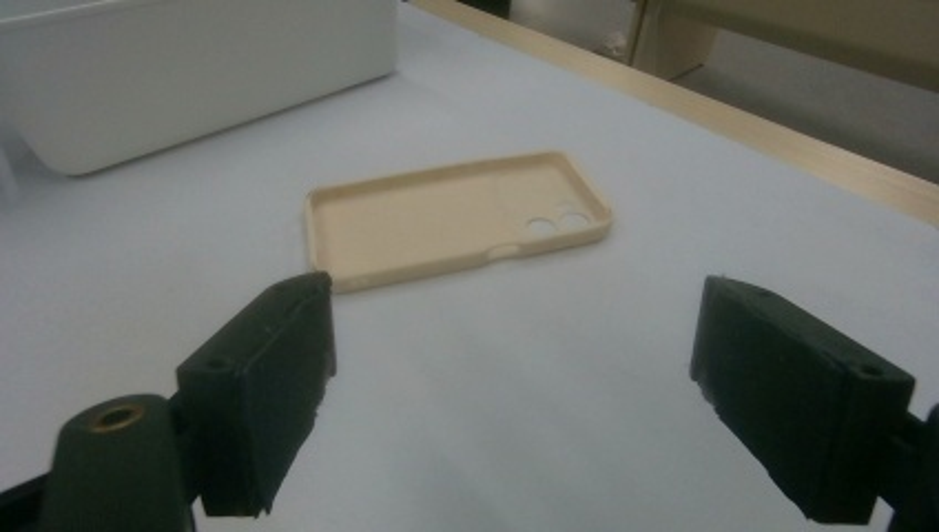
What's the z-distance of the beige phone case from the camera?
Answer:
approx. 275 millimeters
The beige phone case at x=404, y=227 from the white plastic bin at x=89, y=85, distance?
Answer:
approx. 203 millimeters
